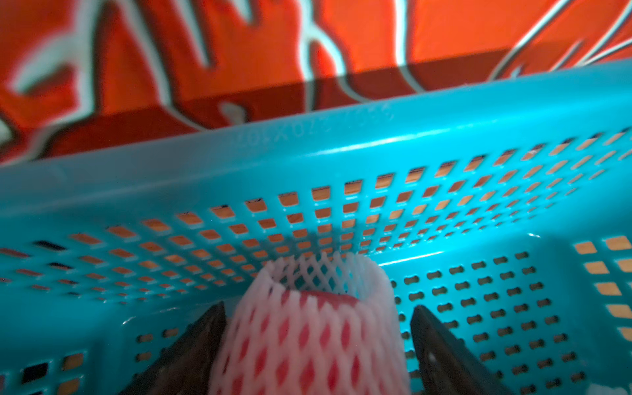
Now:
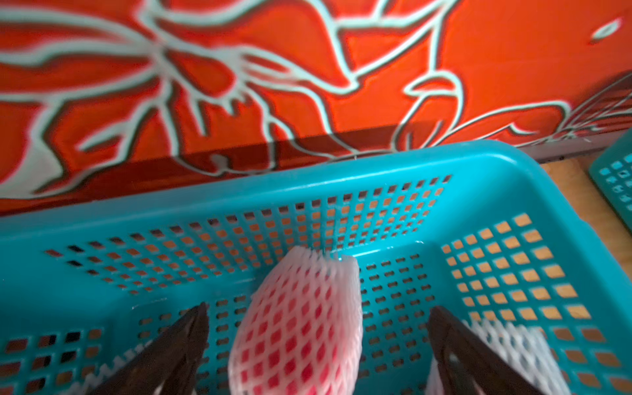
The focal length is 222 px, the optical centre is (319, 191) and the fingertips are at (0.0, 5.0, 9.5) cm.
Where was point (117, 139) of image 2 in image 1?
[69, 71]
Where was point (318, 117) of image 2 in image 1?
[390, 30]
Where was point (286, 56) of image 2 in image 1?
out of view
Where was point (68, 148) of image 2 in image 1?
[1, 90]
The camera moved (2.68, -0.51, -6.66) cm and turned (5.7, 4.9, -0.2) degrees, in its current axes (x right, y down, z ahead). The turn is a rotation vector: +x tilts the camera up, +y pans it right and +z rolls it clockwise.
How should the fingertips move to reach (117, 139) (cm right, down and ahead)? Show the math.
Match in image 1: (69, 71)
Lens distortion: small
Without the rotation = (69, 71) rotated by (-5.7, -4.9, 0.2) degrees = (37, 86)
Parallax in x = 37 - 117 = -80 px
Pixels from centre = 37 - 319 = -282 px
Depth = (focal length * move right - pixels from centre * move ahead) / parallax = (222 * 2.68 - (-282) * (-6.66)) / (-80) = (594.96 - 1878.12) / (-80) = -1283.16 / (-80) = 16.0 cm
Right of the camera ≈ -14.7 cm
Down from the camera ≈ -3.5 cm
Offset = (right, down, depth) - fingertips = (-14.7, -3.5, 16.0) - (0.0, 5.0, 9.5) = (-14.7, -8.5, 6.5) cm
Would closing now pinch that exact spot? no
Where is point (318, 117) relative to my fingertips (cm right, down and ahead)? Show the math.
Match in image 1: (390, 30)
Lens distortion: small
Without the rotation = (390, 30) rotated by (-5.7, -4.9, 0.2) degrees = (366, 65)
Parallax in y = 65 - 117 = -52 px
Pixels from centre = 65 - 191 = -126 px
Depth = (focal length * move down - pixels from centre * move ahead) / parallax = (222 * (-0.51) - (-126) * (-6.66)) / (-52) = (-113.22 - 839.16) / (-52) = -952.38 / (-52) = 18.3 cm
Right of the camera ≈ -0.1 cm
Down from the camera ≈ -5.7 cm
Offset = (right, down, depth) - fingertips = (-0.1, -5.7, 18.3) - (0.0, 5.0, 9.5) = (-0.1, -10.7, 8.8) cm
Would closing now pinch that exact spot? no
